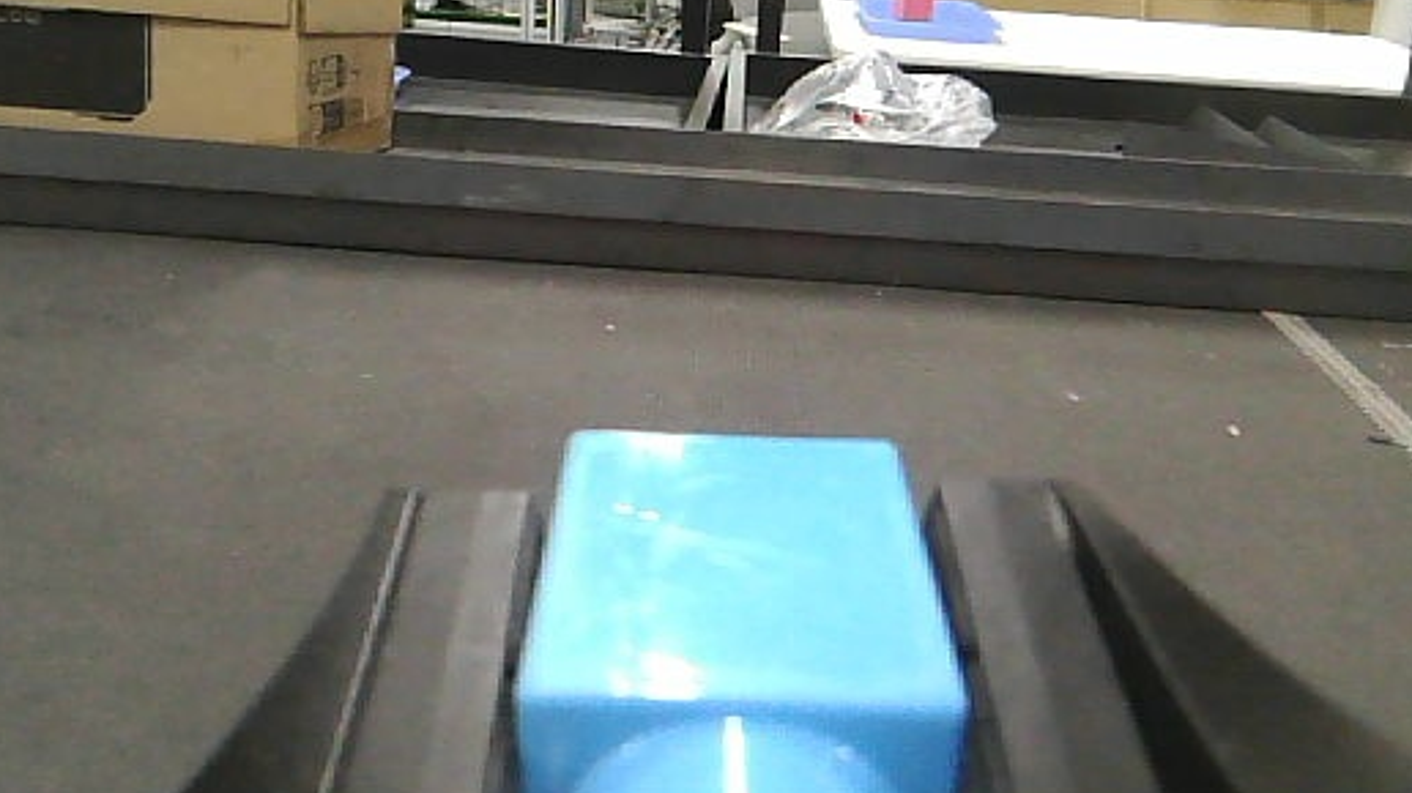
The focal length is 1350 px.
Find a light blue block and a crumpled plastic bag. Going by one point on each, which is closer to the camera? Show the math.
Light blue block: at (734, 622), depth ≈ 8.9 cm
Crumpled plastic bag: at (871, 99), depth ≈ 171.4 cm
Compare the depths: 8.9 < 171.4
Closer: light blue block
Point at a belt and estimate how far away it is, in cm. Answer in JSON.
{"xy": [184, 400], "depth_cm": 77.4}
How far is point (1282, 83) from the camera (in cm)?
197.5
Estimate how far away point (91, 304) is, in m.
0.889
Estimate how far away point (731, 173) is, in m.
1.218
